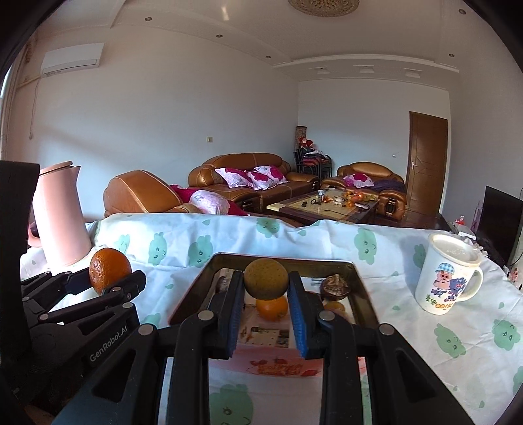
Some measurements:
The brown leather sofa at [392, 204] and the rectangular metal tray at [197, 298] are 330.9 cm apart.
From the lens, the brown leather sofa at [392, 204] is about 271.8 cm away.
